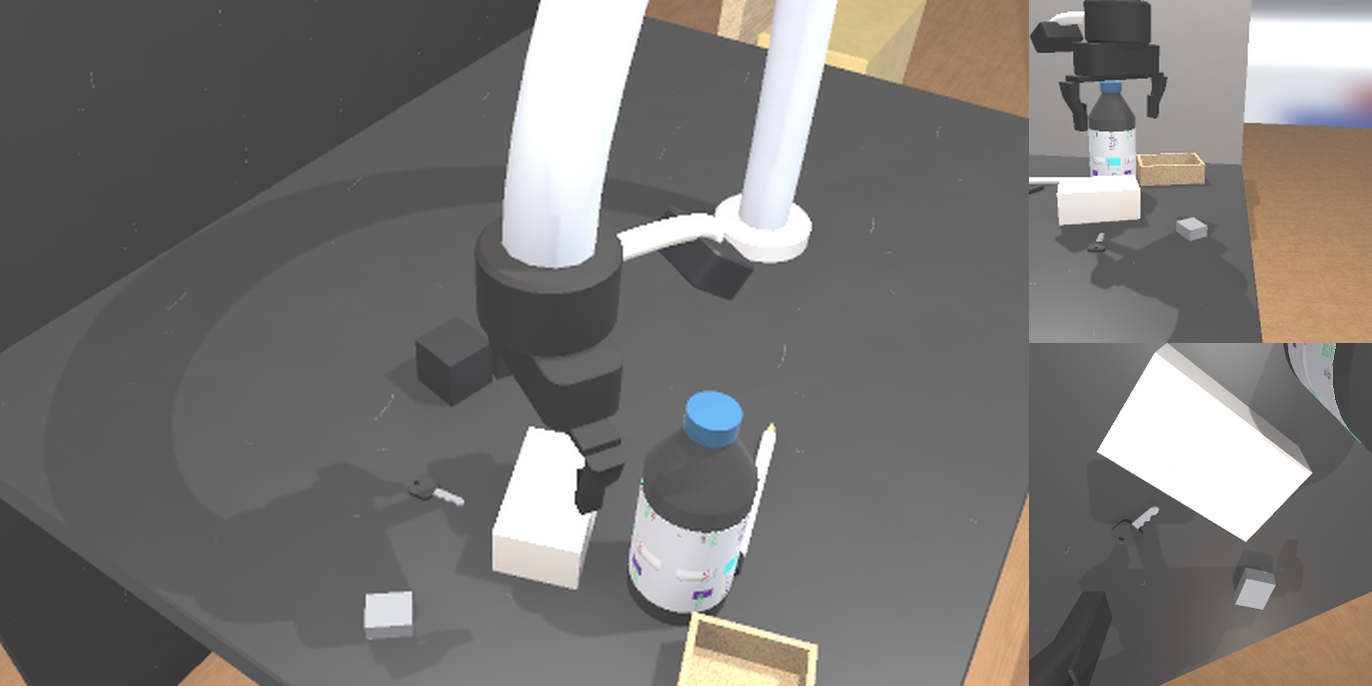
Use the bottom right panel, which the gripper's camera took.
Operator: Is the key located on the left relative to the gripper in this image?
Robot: yes
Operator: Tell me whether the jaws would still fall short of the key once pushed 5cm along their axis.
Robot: yes
